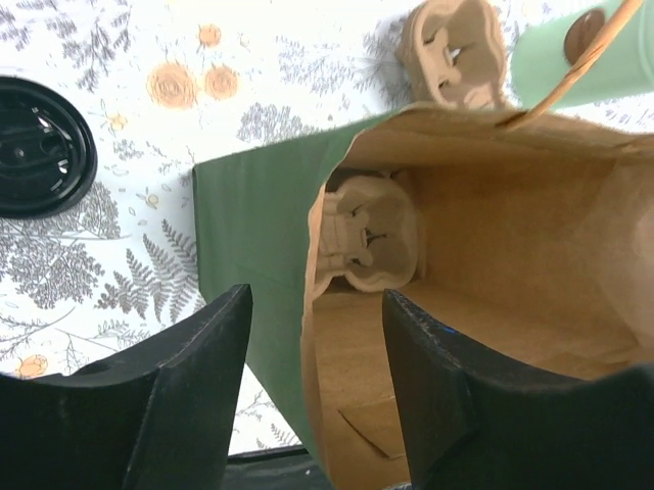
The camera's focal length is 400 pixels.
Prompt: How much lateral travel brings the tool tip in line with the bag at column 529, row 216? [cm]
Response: Right 14.8 centimetres.

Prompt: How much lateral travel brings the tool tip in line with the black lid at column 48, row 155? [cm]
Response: Left 18.4 centimetres.

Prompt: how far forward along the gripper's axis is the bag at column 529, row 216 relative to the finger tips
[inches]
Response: 4.5 inches.

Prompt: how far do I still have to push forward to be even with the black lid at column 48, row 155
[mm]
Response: 139 millimetres.

